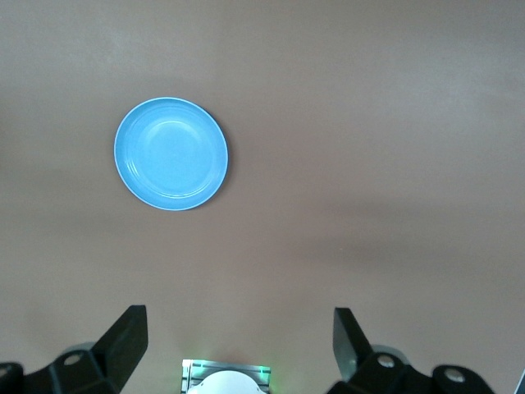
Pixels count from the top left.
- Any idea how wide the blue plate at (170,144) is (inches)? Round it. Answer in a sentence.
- The width of the blue plate at (170,144) is 8 in.
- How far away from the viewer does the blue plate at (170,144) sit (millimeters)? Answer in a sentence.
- The blue plate at (170,144) sits 566 mm from the camera.
